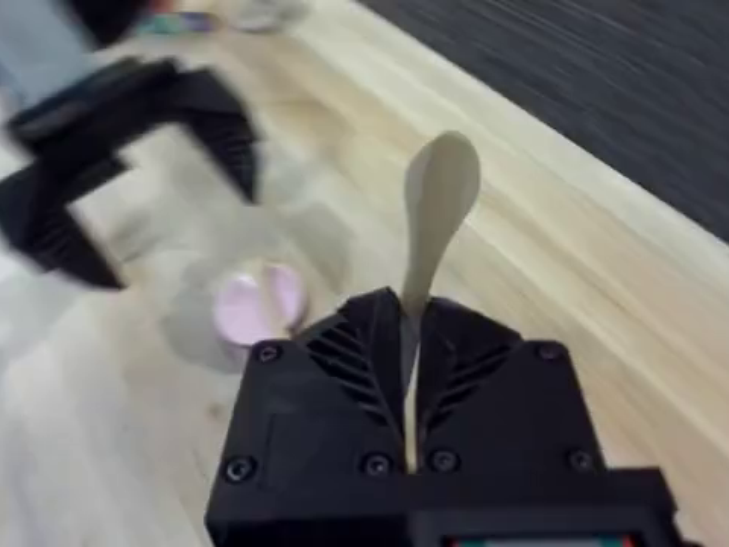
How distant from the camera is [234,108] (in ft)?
1.262

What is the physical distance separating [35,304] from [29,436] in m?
0.139

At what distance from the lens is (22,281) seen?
594 mm

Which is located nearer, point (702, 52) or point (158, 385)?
point (158, 385)

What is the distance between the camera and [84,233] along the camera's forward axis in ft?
1.214

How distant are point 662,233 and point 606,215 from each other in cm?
4.7

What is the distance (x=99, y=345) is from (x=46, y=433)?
0.271 feet

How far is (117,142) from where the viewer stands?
15.76 inches

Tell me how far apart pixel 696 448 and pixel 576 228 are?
19.2 centimetres

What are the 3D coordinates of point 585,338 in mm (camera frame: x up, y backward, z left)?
(-49, -413, -168)

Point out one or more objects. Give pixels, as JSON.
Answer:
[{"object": "wooden spoon", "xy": [436, 189]}]

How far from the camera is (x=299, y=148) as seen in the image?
1.948 feet

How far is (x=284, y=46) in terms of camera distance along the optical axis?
0.687 metres

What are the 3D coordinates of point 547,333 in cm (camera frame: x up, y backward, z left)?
(-4.7, -42.3, -14.2)

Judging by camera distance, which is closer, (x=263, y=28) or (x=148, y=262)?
(x=148, y=262)

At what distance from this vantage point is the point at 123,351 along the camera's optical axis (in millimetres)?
516

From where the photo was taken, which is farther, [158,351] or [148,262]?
[148,262]

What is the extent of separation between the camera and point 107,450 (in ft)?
1.538
